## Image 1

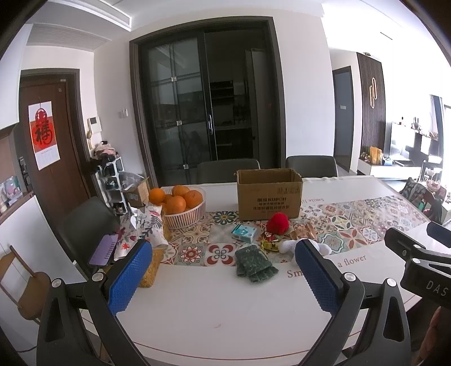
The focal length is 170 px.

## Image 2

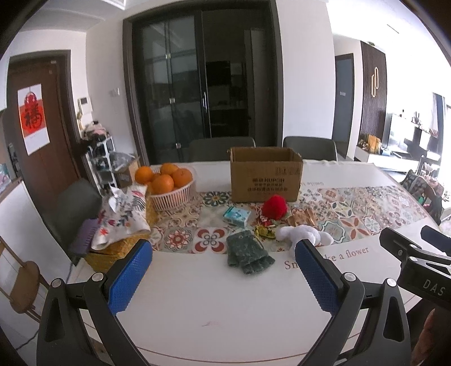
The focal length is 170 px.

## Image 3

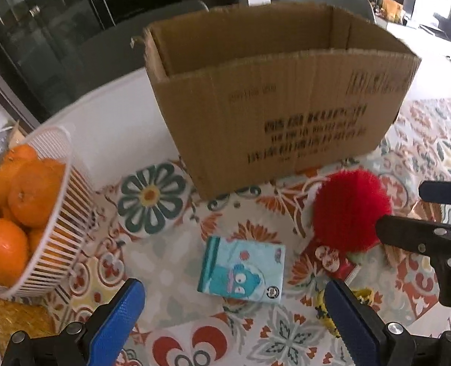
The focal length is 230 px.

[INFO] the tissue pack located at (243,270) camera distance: 17.9 cm
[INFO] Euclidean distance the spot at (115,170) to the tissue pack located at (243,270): 22.3 cm
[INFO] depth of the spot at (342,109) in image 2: 275.3 cm
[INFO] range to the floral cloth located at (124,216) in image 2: 32.9 cm
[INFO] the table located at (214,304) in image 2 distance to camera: 30.0 cm
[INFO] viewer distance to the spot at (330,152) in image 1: 163.3 cm
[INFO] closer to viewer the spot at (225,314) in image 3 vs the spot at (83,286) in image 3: The spot at (225,314) in image 3
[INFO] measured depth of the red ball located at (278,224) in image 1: 51.9 cm
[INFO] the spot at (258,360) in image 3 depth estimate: 15.8 cm
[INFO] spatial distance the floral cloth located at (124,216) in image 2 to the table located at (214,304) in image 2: 26.5 cm
